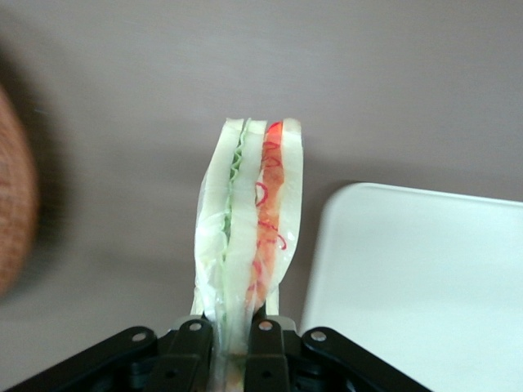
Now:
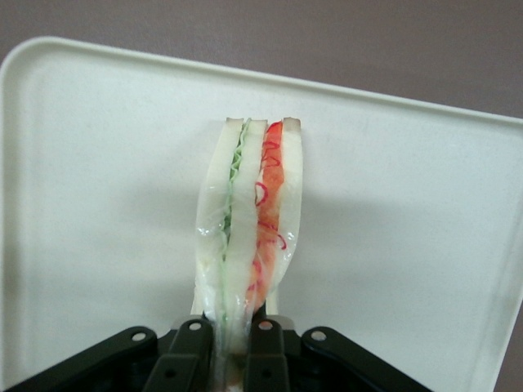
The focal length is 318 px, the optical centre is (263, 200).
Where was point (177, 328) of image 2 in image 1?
on the gripper
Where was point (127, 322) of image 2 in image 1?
hidden
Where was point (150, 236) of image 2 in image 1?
[398, 300]
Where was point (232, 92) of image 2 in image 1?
[472, 205]
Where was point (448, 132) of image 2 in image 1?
out of view
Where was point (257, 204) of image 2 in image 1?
moved
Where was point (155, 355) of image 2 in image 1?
on the gripper
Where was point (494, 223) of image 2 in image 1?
out of view
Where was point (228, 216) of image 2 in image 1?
moved
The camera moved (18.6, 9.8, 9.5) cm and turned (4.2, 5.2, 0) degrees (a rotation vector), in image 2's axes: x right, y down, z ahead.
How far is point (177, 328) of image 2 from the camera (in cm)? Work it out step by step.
Match in image 1: it moves with the camera, so can't triangulate
Estimated depth ≈ 12.3 cm
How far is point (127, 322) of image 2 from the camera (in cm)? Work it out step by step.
Match in image 1: hidden, so can't triangulate
Estimated depth ≈ 23.5 cm
